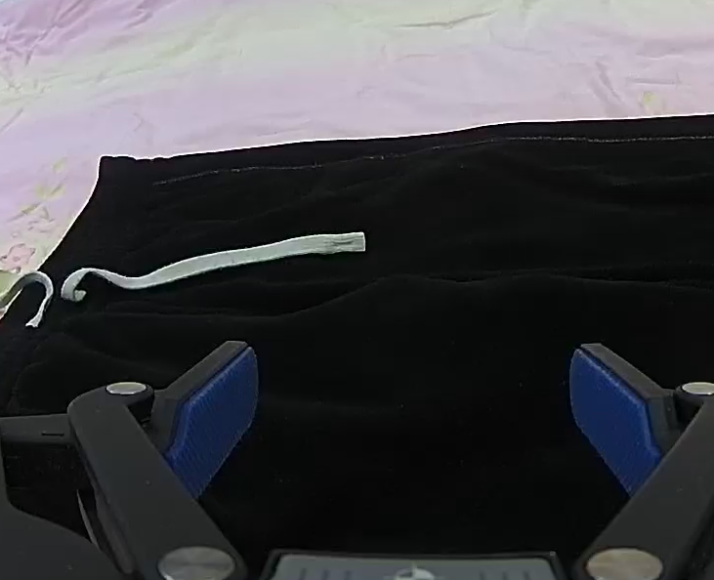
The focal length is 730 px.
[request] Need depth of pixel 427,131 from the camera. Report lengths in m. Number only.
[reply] 0.645
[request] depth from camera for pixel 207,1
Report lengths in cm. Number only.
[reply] 99.7
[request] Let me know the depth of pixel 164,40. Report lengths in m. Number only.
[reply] 0.920
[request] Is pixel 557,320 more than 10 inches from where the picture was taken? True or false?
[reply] True.
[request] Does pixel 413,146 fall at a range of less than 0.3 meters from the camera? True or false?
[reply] False.
